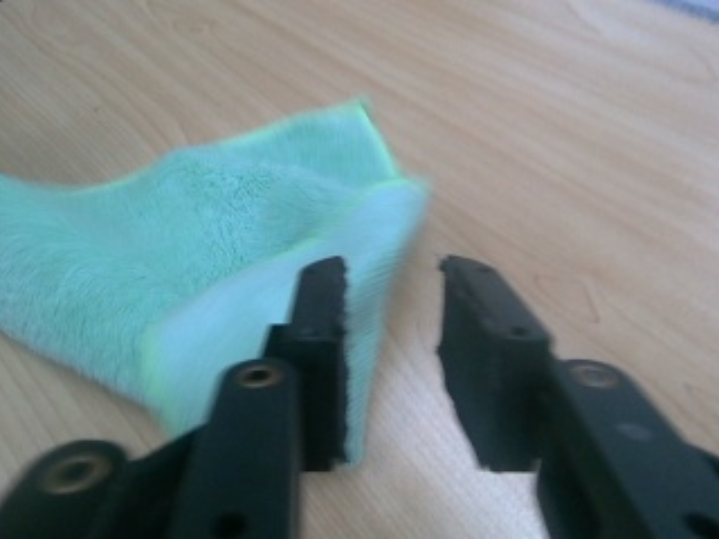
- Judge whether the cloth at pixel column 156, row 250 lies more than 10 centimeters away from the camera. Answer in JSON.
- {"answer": true}
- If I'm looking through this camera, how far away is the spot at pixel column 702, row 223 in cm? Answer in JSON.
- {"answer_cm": 22.2}
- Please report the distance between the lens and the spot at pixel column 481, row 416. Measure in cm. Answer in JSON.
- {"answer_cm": 8.3}
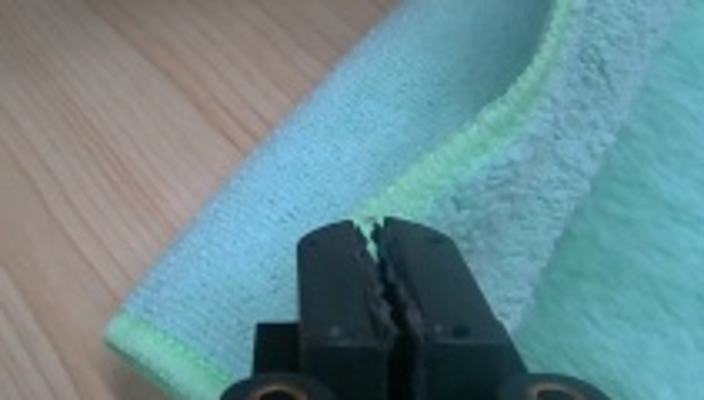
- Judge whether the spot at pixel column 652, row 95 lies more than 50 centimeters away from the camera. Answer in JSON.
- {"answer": false}
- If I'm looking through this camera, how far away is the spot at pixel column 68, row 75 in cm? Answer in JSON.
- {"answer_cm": 21.1}
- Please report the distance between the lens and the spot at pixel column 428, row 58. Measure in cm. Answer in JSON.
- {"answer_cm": 20.6}
